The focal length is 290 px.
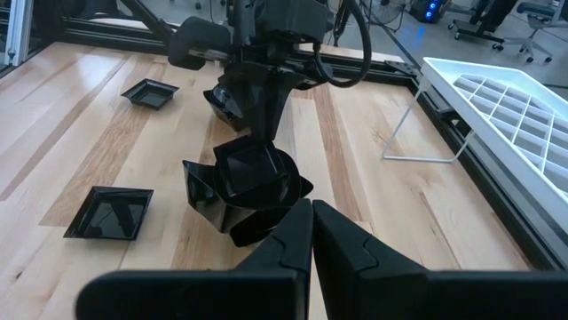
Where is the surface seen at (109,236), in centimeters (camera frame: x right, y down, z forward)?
(-16.9, 7.3, 27.4)

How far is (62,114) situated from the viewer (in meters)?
0.400

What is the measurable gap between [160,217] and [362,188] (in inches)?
9.95

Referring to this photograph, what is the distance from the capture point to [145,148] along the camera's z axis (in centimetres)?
37.7

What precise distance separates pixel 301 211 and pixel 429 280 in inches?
2.36

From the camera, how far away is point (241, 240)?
285 millimetres

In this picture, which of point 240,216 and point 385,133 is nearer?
point 240,216

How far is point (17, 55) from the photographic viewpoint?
1.527 ft

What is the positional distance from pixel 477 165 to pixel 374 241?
1.516 ft

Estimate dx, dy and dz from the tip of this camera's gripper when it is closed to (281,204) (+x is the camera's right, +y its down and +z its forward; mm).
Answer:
(-14, 21, 154)

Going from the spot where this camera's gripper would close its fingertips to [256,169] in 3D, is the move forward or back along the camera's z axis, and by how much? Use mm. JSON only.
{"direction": "forward", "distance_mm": 159}

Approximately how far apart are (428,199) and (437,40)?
4137 millimetres

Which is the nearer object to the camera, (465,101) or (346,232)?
(346,232)

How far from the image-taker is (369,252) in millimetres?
65

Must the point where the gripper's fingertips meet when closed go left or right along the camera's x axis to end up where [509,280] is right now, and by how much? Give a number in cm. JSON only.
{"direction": "right", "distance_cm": 1.7}

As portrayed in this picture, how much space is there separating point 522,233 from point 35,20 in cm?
84.3

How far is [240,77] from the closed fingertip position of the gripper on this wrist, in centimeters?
20.3

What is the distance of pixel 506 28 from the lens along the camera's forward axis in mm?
4196

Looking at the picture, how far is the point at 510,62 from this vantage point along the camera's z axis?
353.2cm

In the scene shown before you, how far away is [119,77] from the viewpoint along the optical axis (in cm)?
49.2

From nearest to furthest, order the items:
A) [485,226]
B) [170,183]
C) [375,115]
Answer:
1. [170,183]
2. [485,226]
3. [375,115]

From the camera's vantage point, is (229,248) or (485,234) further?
(485,234)

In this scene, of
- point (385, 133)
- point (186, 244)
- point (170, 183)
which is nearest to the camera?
point (186, 244)

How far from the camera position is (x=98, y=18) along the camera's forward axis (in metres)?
0.627

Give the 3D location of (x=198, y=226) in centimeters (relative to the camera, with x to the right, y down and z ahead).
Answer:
(-9.3, 6.9, 30.5)

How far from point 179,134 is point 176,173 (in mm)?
77

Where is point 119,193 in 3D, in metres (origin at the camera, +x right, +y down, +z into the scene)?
(-0.179, 0.035, 0.308)
